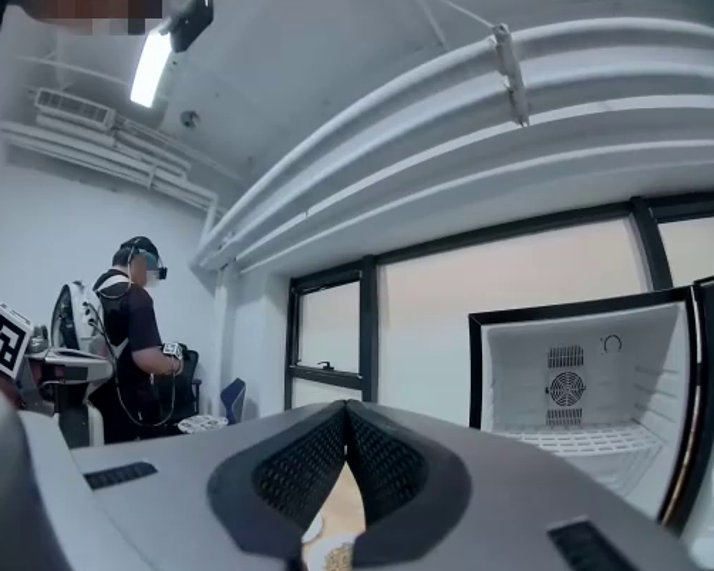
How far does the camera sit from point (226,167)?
2.2 meters.
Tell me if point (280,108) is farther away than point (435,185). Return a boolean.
True
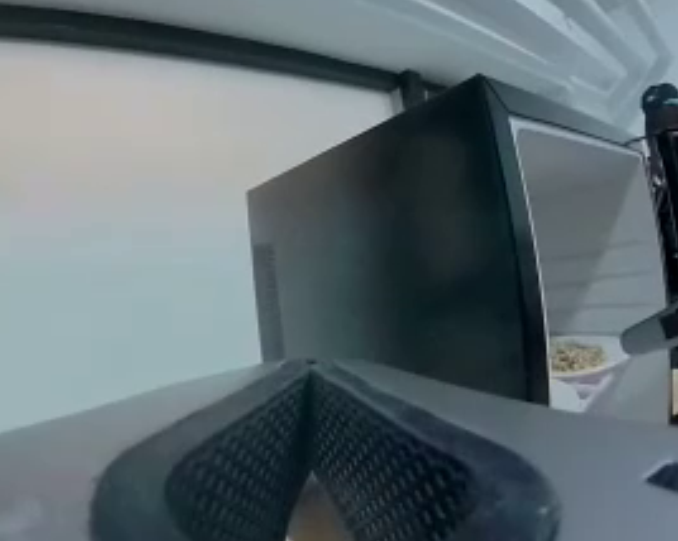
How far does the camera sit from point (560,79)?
1.7 meters.
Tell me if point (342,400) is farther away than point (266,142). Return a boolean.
False
